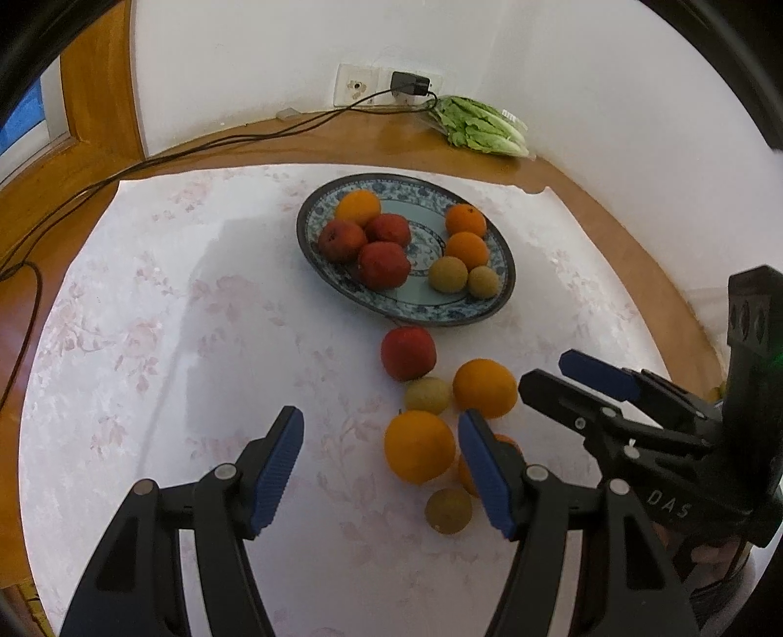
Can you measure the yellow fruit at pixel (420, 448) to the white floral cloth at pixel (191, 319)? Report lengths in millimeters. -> Straight line: 155 mm.
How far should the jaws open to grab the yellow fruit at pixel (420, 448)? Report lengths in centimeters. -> Approximately 3.3 cm.
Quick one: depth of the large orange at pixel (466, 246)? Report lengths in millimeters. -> Close to 208 mm.
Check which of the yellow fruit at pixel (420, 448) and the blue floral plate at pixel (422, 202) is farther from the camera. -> It would be the blue floral plate.
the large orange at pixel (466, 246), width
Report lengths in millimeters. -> About 33 mm across.
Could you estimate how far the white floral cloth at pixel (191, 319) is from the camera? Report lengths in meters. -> 0.164 m.
